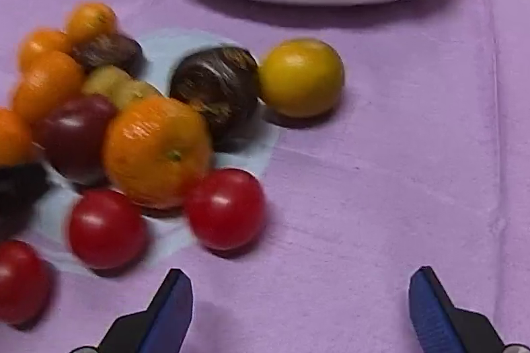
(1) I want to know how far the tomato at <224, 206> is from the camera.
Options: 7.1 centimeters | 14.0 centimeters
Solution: 14.0 centimeters
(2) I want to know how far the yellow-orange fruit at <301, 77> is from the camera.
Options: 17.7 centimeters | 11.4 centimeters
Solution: 17.7 centimeters
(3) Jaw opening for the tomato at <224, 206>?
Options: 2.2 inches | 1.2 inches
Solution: 1.2 inches
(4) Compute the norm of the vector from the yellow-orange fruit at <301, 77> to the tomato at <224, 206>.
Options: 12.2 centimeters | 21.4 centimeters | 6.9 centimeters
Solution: 6.9 centimeters
